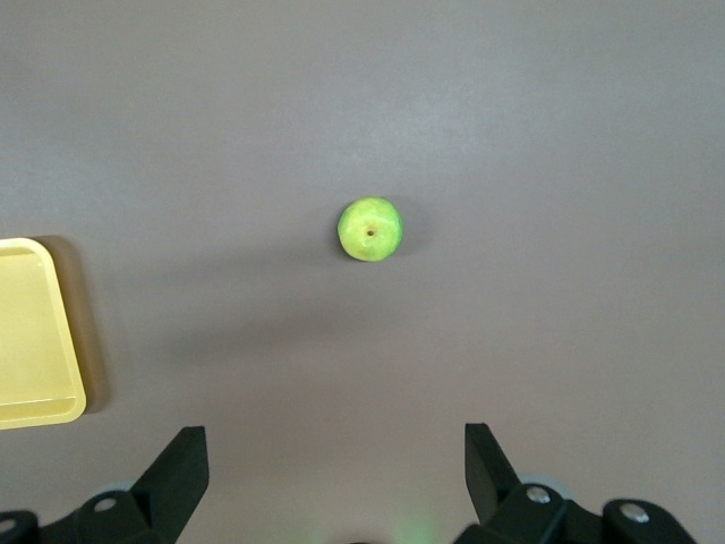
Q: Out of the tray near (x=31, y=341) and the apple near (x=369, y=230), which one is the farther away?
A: the tray
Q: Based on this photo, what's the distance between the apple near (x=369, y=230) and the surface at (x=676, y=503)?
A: 66.6 cm
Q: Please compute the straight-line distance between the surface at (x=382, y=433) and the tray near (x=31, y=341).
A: 52.3 cm
